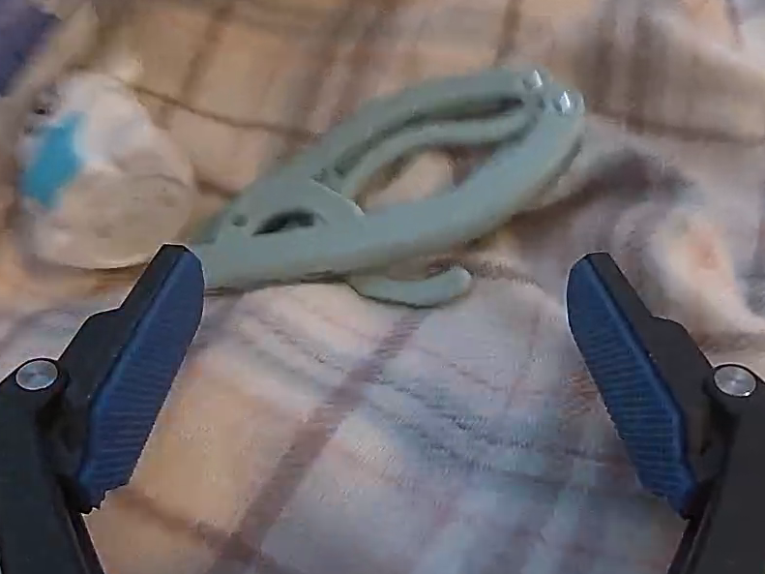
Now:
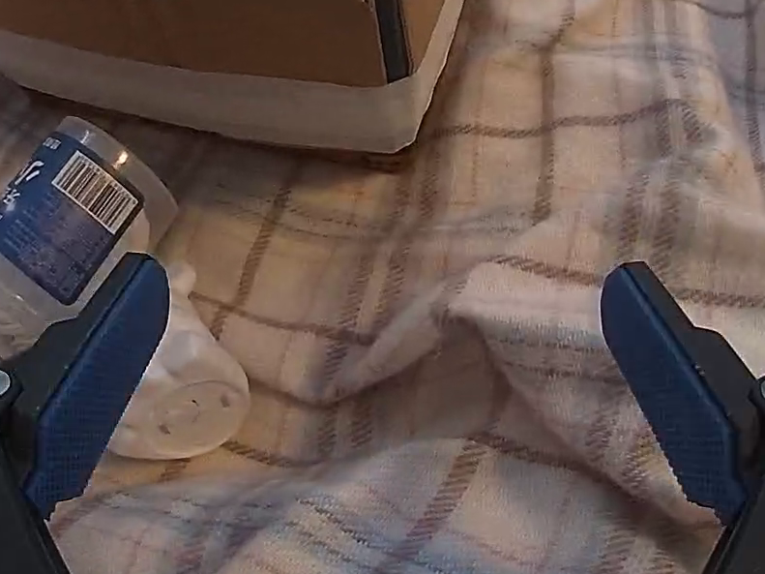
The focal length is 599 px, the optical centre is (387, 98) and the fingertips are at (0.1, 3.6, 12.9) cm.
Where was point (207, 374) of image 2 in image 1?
[151, 166]
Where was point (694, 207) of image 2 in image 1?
[668, 35]
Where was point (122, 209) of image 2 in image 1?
out of view
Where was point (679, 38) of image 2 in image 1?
out of view
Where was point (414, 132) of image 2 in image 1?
out of view
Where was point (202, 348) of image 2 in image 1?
[146, 138]
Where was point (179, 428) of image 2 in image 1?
[118, 230]
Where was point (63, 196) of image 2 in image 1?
out of view
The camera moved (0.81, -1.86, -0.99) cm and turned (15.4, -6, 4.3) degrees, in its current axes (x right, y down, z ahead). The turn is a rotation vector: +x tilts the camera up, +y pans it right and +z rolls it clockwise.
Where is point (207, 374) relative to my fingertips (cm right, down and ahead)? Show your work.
Match in image 1: (151, 166)
Lens distortion: too large to triangulate
Depth by eye ≈ 15.5 cm
Right of the camera ≈ -5.2 cm
Down from the camera ≈ 8.0 cm
From the fingertips = (right, down, depth) − fingertips = (-5.2, 8.0, 15.5) − (0.1, 3.6, 12.9) = (-5.3, 4.4, 2.6) cm
Between the fingers? no
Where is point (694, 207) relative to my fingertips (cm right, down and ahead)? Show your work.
Match in image 1: (668, 35)
Lens distortion: too large to triangulate
Depth by eye ≈ 16.6 cm
Right of the camera ≈ 9.6 cm
Down from the camera ≈ 3.4 cm
From the fingertips = (right, down, depth) − fingertips = (9.6, 3.4, 16.6) − (0.1, 3.6, 12.9) = (9.5, -0.2, 3.7) cm
Between the fingers? no
